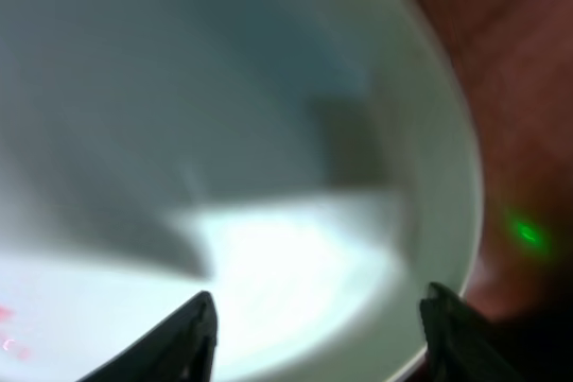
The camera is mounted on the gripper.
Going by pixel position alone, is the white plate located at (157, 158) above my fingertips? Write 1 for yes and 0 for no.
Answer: 1
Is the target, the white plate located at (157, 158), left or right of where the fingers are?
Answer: left
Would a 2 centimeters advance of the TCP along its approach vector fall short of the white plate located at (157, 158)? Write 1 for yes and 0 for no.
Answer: 0
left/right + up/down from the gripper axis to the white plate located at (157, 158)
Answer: 3.7 centimeters to the left, then 4.3 centimeters up
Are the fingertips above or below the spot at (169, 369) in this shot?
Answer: above
